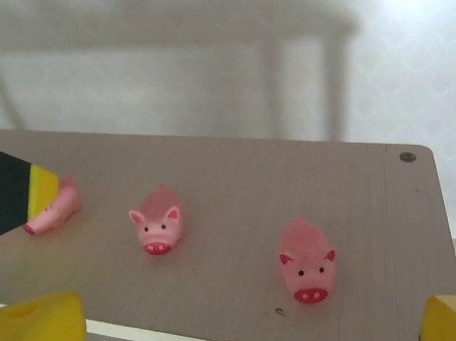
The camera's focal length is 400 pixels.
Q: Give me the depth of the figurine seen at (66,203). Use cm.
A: 30.0
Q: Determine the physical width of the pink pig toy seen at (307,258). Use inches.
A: 1.2
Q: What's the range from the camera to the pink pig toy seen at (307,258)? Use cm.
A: 21.6
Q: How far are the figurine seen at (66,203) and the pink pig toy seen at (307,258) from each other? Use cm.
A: 19.0
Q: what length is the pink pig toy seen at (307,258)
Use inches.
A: 1.8
